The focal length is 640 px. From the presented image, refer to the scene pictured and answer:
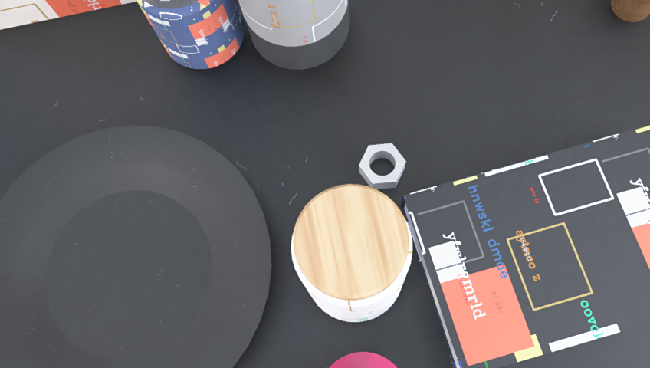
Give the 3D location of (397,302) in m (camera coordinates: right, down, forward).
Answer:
(0.055, 0.090, 0.486)

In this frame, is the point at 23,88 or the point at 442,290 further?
the point at 23,88

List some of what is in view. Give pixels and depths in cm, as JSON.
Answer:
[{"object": "nut", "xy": [385, 153], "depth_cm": 50.9}, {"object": "jar", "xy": [352, 251], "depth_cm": 37.1}, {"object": "plate", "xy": [131, 255], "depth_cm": 50.5}]

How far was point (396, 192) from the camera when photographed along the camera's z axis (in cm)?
51.1

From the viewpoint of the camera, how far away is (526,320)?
0.445m

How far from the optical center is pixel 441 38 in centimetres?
55.0

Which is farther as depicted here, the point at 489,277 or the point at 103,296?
the point at 103,296

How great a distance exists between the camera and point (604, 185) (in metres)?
0.470

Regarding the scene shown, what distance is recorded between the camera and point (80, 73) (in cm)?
56.1

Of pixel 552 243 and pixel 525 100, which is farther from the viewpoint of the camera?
pixel 525 100

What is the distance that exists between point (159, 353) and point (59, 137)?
8.13 inches

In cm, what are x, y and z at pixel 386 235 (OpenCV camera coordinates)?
(3.6, 3.0, 37.2)

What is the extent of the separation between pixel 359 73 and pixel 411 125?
0.065 m

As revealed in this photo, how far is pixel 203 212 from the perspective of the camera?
0.509 m

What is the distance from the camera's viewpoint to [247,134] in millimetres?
534

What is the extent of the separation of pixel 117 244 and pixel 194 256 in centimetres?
6.4

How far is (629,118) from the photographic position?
1.698 feet

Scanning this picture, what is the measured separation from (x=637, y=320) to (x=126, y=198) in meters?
0.396
